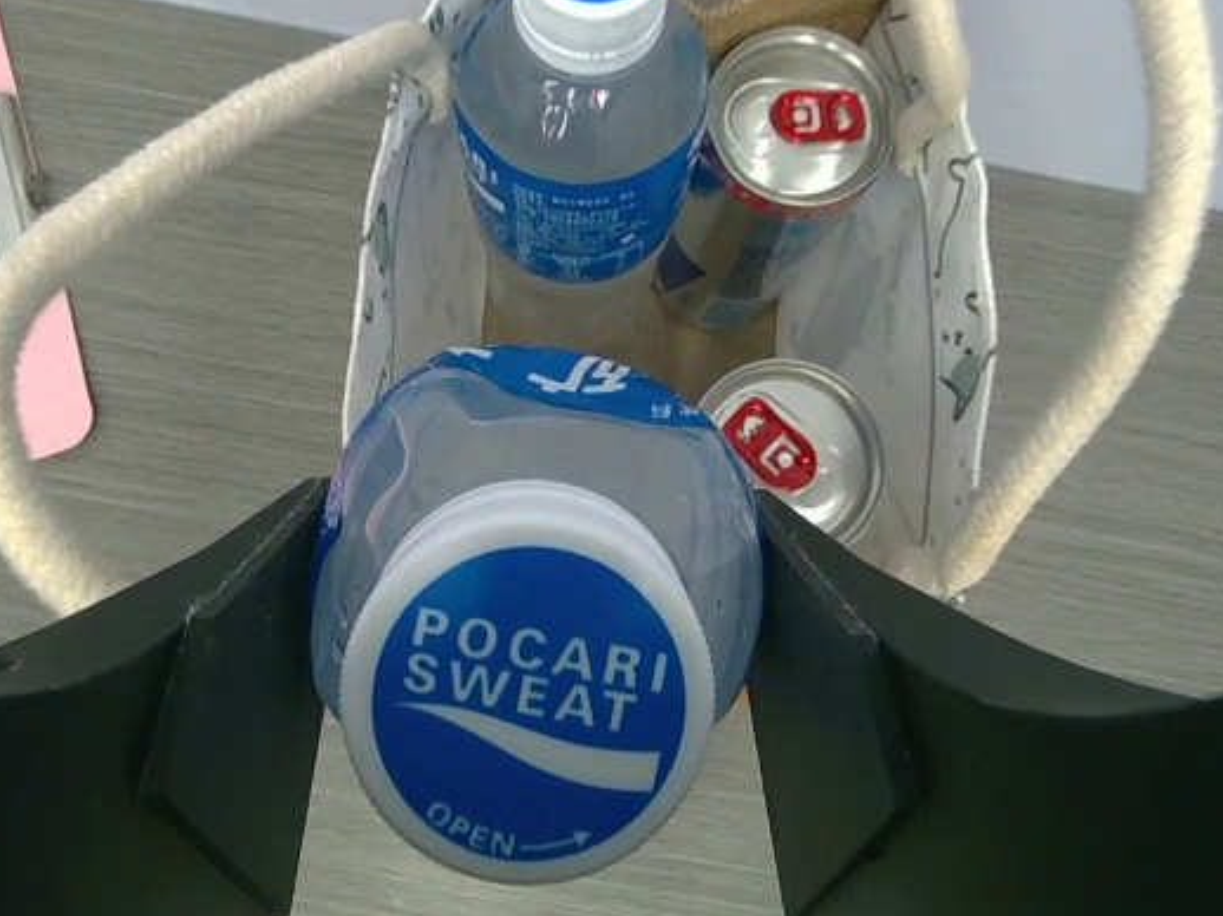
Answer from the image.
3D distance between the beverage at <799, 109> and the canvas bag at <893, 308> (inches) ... 2.4
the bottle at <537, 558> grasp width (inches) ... 2.1
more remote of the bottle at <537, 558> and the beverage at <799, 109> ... beverage
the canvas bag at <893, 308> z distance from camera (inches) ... 10.3
